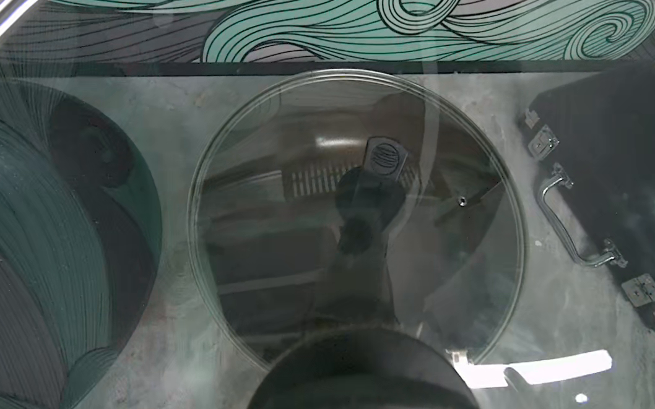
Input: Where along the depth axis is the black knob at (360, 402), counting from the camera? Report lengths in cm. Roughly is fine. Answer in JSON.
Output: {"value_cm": 7}
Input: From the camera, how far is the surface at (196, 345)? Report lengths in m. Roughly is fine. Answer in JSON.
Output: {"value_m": 0.40}
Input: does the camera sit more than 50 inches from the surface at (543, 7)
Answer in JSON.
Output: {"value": false}
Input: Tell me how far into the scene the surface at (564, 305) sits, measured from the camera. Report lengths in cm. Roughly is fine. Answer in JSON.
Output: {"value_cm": 46}
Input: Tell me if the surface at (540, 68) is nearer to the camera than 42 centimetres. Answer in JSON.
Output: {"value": false}
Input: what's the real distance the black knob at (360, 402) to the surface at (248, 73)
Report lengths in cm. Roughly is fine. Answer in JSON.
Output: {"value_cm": 57}
